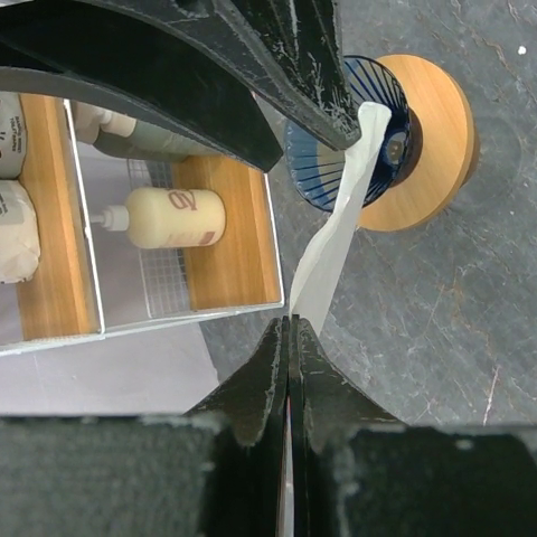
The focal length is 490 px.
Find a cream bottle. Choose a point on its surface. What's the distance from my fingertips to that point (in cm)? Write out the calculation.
Where the fingertips would meet: pixel (290, 330), depth ≈ 14.9 cm
Cream bottle: pixel (168, 217), depth ≈ 59.3 cm
Ahead = object depth − fingertip depth = 59.3 − 14.9 = 44.4 cm
Right of the fingertips ≈ -15.5 cm
Down from the fingertips ≈ -8.2 cm
Distance = √(ahead² + right² + down²) = √(44.4² + (-15.5)² + (-8.2)²) = 47.7 cm
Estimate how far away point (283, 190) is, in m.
0.604
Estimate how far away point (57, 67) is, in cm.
13.1
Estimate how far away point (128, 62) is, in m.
0.146
